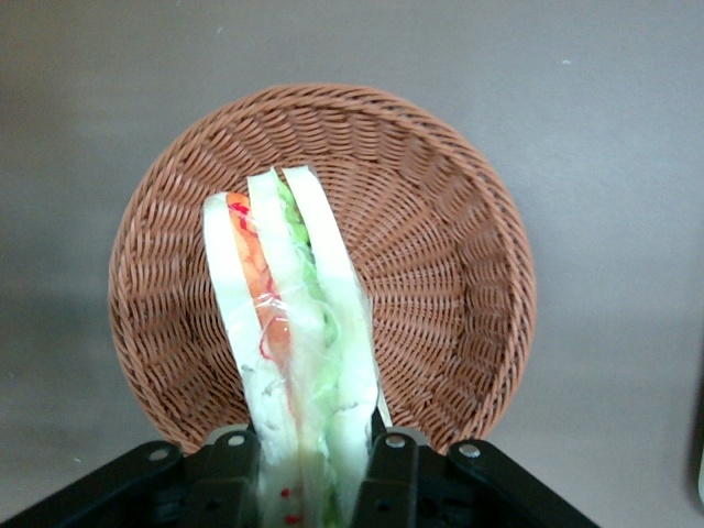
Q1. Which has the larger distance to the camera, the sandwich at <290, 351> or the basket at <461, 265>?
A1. The basket

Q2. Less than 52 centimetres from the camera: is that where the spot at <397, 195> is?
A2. Yes

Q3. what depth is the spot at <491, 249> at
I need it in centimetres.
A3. 29.1 centimetres

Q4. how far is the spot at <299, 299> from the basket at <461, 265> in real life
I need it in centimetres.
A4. 20.9 centimetres

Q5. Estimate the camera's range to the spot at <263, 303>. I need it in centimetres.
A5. 14.6 centimetres

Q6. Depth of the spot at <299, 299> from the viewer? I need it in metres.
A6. 0.145 metres

